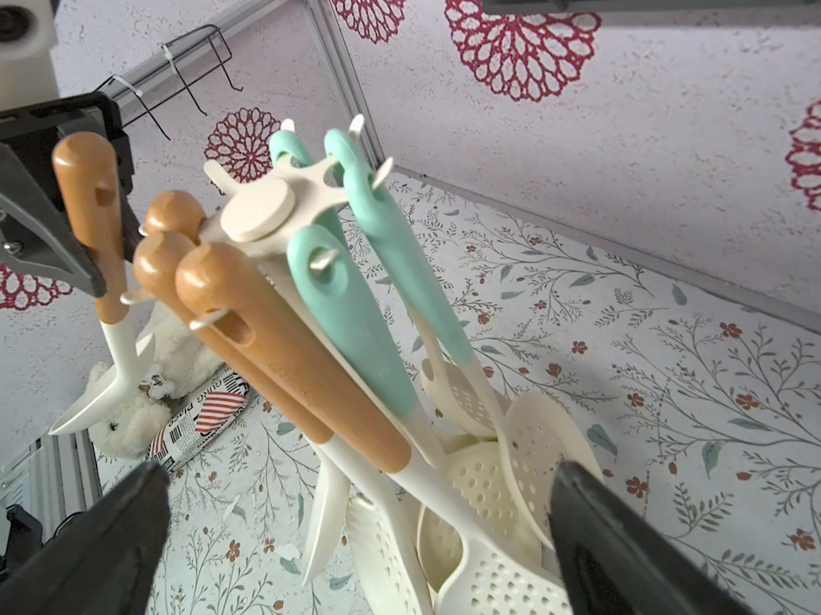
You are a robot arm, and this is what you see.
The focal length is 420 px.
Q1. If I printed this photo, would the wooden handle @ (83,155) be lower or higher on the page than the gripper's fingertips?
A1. The wooden handle @ (83,155) is higher in the photo.

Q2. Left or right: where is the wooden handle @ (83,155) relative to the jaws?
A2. Left, judging by the image.

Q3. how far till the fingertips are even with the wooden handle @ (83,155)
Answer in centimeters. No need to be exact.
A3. Still 9 cm.

